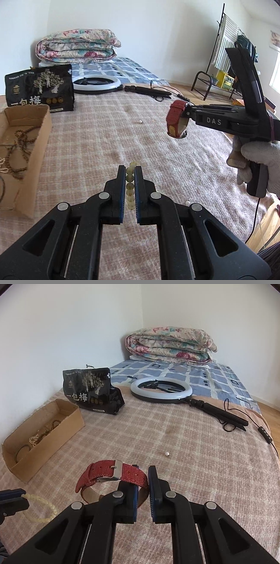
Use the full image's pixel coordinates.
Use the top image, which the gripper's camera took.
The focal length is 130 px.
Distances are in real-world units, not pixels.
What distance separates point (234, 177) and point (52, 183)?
44.5cm

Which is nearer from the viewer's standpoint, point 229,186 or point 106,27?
point 229,186

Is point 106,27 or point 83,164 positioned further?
point 106,27

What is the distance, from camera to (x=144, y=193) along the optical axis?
83 mm

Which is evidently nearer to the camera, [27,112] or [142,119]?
[27,112]

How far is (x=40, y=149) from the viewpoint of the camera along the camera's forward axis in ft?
0.678

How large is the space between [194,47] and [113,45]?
1453mm

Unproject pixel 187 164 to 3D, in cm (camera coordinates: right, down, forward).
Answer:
(11.9, 6.0, 31.0)

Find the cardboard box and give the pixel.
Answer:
(27, 159)

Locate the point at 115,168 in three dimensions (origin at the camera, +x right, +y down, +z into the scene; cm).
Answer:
(-4.9, 5.8, 25.8)

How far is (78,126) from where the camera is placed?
0.322m

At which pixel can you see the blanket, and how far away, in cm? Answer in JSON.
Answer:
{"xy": [94, 138], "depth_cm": 30.5}

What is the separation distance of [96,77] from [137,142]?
0.495 meters

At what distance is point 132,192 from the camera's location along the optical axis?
11.0 centimetres

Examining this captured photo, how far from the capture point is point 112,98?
18.62 inches

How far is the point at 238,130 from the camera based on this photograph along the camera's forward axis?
4.51 inches

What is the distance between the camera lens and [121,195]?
0.080m

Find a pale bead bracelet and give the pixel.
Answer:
[130, 187]

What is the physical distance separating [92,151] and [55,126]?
0.138m
